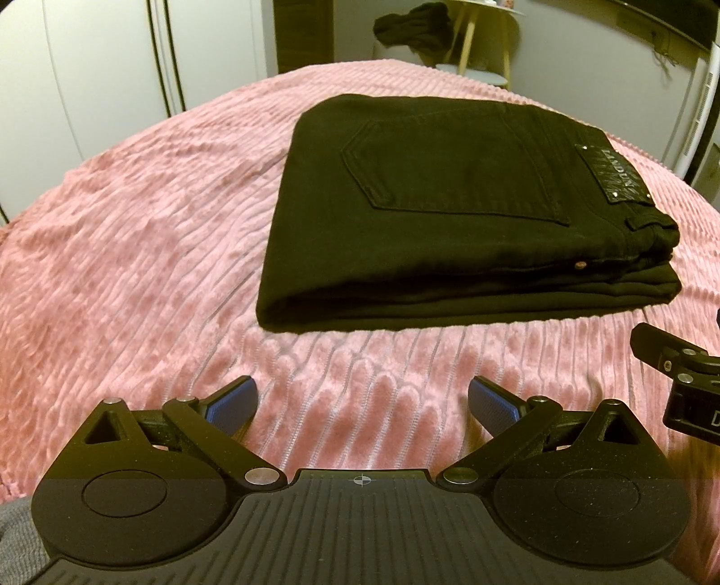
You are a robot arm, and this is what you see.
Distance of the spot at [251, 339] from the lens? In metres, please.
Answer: 0.175
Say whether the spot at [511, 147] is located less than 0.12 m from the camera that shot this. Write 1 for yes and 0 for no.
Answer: 0
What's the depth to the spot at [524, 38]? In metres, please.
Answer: 1.212
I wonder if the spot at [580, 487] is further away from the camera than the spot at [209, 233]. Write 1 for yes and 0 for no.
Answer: 0
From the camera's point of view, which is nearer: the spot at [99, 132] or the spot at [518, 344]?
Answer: spot at [518, 344]
